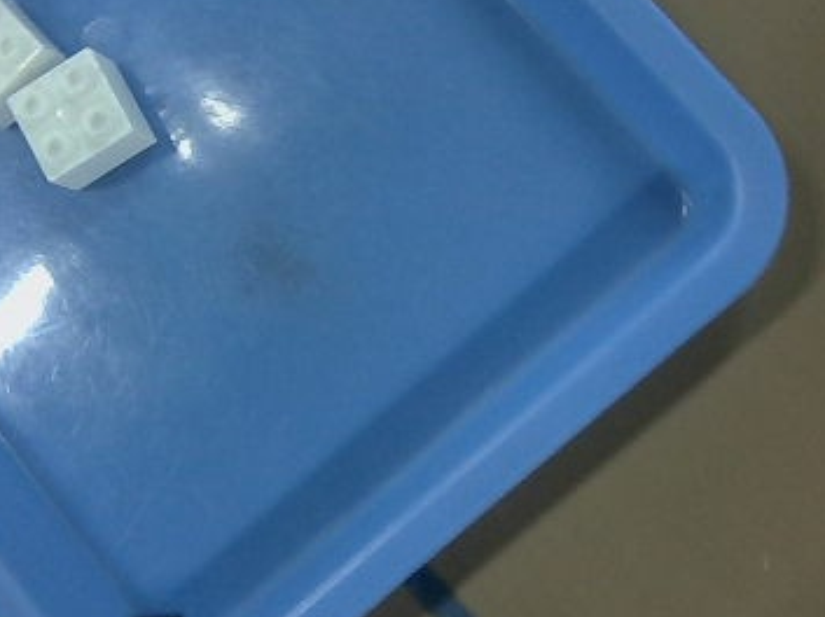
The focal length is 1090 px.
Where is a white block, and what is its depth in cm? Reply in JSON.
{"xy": [82, 125], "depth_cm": 34.0}
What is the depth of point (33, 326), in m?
0.36
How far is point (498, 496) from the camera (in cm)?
30.1
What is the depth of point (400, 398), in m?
0.34
